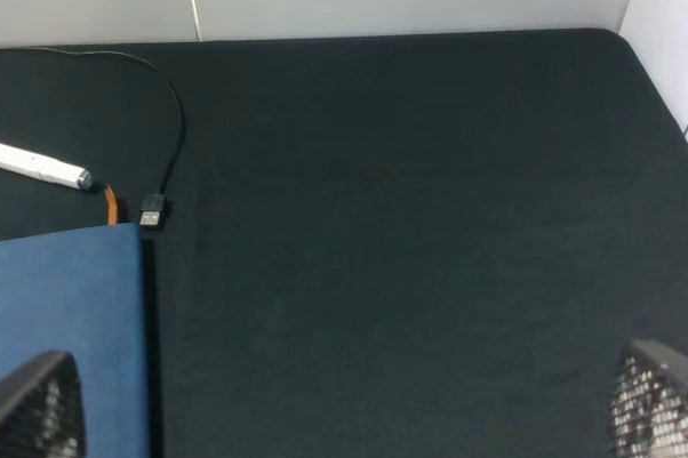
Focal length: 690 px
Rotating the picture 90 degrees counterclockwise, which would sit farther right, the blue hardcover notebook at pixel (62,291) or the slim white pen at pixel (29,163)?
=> The blue hardcover notebook
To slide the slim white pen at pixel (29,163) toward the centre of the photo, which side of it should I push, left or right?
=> Left
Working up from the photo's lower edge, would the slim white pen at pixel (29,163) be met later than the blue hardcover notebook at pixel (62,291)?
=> Yes
